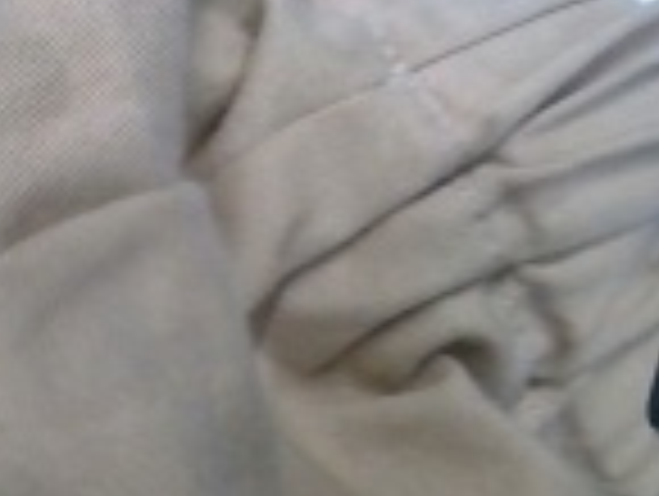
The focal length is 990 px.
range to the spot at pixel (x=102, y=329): 6.0 centimetres
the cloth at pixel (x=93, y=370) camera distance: 6.3 centimetres
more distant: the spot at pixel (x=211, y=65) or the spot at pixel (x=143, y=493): The spot at pixel (x=211, y=65)
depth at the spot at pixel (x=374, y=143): 11.1 centimetres
